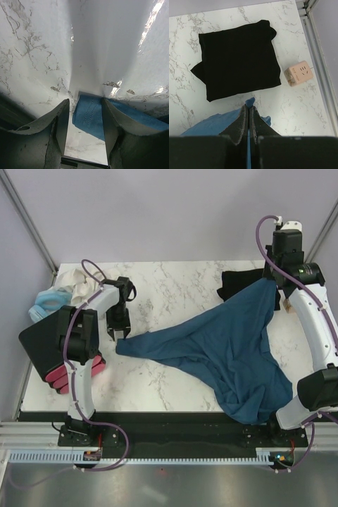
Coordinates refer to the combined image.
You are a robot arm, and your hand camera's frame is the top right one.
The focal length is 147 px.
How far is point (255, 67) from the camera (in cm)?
42.7
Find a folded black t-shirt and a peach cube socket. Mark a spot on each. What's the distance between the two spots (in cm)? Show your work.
Folded black t-shirt: pixel (238, 64), depth ≈ 42.8 cm
Peach cube socket: pixel (298, 73), depth ≈ 41.2 cm
Offset across the image ≈ 17.1 cm
Depth offset = 42.8 - 41.2 = 1.6 cm
Total distance = √(offset across the image² + depth offset²) = √(17.1² + 1.6²) = 17.2 cm
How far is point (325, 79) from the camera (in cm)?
51.0
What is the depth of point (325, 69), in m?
0.519
